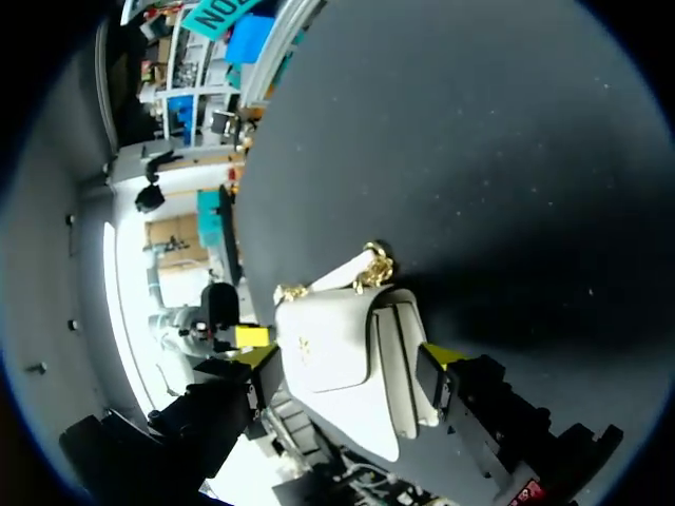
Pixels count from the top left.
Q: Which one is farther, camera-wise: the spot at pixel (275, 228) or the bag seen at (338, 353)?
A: The spot at pixel (275, 228)
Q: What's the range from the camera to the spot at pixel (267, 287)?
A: Approx. 48.0 centimetres
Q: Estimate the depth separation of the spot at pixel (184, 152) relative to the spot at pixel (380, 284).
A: Approx. 213.7 centimetres
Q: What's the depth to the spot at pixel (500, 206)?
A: Approx. 9.5 centimetres
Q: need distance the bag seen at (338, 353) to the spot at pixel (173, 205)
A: Approx. 340.4 centimetres
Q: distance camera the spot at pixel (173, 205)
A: Approx. 234.8 centimetres
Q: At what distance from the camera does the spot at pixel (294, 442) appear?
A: Approx. 129.6 centimetres
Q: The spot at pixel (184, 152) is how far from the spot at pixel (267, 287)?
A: Approx. 331.5 centimetres
